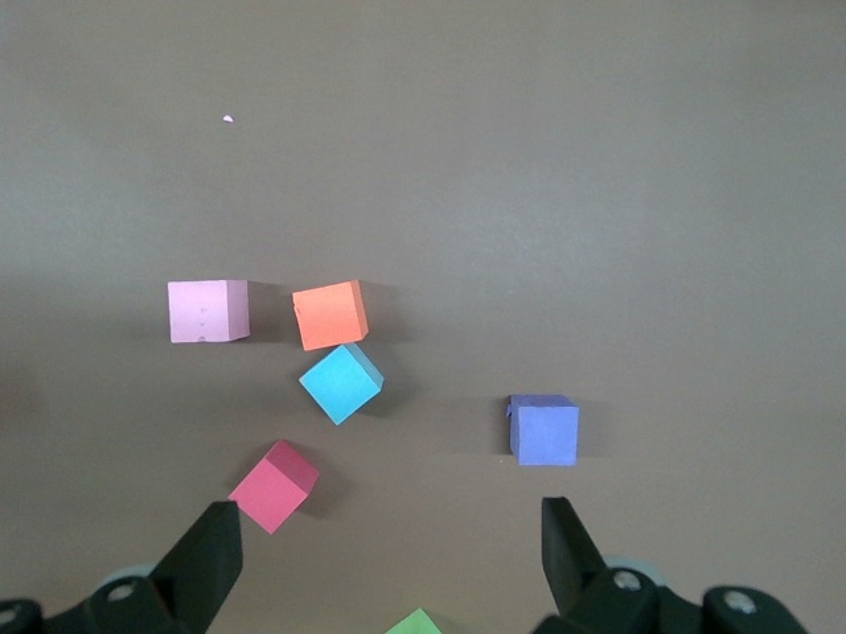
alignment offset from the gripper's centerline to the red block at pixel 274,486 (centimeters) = left 14.2, then down 15.4
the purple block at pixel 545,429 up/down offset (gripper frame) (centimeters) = down 9.2
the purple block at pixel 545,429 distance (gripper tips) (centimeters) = 37.7
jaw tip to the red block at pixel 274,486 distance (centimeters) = 40.6
